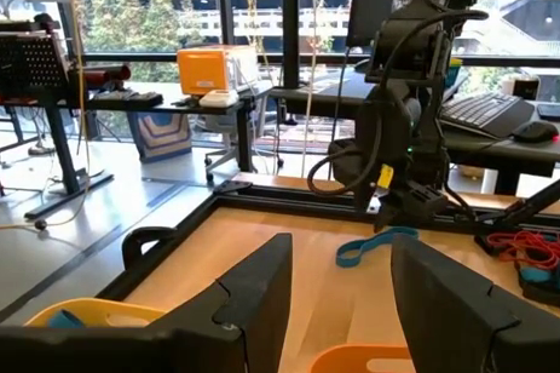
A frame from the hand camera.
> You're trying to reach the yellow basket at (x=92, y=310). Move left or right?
left
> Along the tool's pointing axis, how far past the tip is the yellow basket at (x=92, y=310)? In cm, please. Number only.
20.9
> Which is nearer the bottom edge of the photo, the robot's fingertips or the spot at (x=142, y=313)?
the spot at (x=142, y=313)
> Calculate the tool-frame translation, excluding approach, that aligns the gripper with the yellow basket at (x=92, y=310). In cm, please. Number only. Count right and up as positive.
-21.8, -18.6
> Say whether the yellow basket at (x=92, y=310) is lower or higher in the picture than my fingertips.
lower
